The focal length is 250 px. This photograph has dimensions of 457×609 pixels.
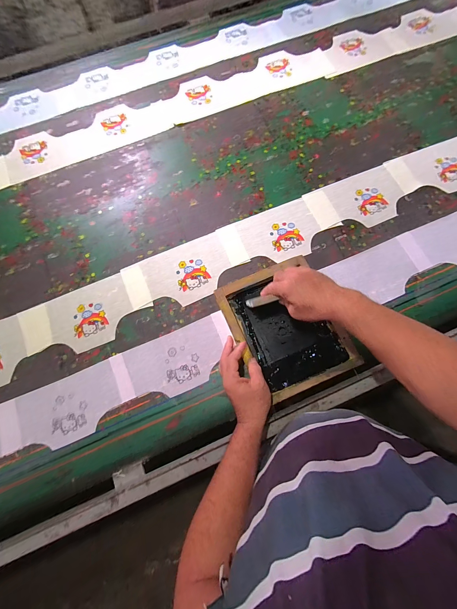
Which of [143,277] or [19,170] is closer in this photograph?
[143,277]

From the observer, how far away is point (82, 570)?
1.241 metres

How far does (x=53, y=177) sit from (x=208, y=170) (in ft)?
1.398

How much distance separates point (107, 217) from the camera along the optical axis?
677 mm

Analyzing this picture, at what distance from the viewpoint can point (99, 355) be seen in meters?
0.581

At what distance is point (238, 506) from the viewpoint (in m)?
0.391

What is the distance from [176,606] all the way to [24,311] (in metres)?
0.623

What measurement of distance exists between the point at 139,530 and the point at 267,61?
208.7 cm

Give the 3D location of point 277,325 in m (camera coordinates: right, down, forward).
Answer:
(0.114, 0.049, 0.587)

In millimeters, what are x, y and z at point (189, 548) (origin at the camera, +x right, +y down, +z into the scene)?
(-56, 349, 364)

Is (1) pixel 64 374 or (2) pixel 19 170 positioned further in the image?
(2) pixel 19 170

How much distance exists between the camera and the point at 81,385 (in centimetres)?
56.1

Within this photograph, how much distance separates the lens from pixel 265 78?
0.783m

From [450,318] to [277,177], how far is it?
22.31 inches

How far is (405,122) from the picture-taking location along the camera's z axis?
725 mm

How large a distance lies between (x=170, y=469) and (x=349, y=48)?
50.89 inches

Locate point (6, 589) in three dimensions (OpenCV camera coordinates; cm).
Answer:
(-104.0, 133.9, 119.5)

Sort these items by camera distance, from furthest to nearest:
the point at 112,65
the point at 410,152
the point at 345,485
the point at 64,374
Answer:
the point at 112,65
the point at 410,152
the point at 64,374
the point at 345,485

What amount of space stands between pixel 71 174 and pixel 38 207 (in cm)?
12.7

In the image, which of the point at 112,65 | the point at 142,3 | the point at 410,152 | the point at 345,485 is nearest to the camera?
the point at 345,485

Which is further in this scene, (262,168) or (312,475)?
(262,168)

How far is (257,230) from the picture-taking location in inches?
25.56

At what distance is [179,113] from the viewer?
749 mm
